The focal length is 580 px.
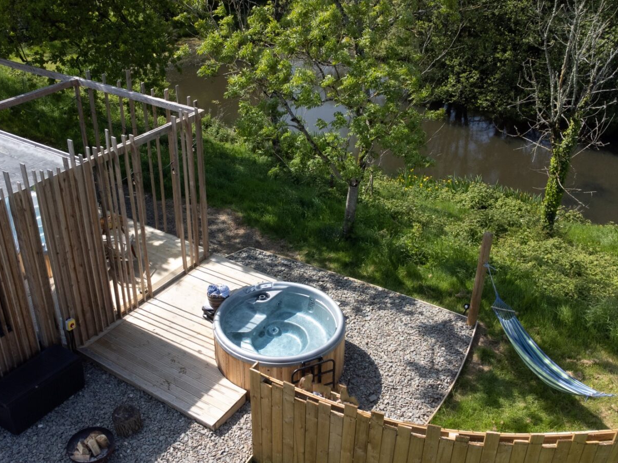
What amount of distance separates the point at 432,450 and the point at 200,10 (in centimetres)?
957

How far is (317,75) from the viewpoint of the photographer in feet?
35.9

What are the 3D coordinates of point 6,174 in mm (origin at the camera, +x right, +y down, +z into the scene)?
(-2968, -558, 5729)

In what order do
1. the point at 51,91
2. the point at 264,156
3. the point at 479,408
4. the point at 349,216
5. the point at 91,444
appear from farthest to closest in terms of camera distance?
the point at 264,156 > the point at 349,216 > the point at 51,91 > the point at 479,408 > the point at 91,444

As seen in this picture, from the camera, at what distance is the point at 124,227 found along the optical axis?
7121 millimetres

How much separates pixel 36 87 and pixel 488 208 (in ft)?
40.5

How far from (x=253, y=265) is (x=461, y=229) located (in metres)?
4.42

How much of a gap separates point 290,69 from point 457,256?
424 centimetres

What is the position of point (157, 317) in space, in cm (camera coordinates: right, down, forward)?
(-204, 116, 789)

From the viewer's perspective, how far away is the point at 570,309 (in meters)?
8.62

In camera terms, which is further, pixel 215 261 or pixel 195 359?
pixel 215 261

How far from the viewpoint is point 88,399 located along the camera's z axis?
21.7ft

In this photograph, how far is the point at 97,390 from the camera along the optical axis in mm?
6765

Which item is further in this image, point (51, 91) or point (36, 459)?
point (51, 91)

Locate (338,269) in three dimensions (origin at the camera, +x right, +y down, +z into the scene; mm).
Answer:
(488, 624, 9642)

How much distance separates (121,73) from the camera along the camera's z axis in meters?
11.8

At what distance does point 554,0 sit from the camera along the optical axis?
18076mm

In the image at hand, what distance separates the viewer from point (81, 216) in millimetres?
6753

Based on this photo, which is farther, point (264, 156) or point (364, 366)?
point (264, 156)

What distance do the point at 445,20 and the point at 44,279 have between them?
1558cm

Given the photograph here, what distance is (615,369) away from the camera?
7.73 meters

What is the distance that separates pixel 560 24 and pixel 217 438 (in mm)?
15213

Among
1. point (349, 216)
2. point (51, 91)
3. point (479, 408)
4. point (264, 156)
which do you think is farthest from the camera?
point (264, 156)
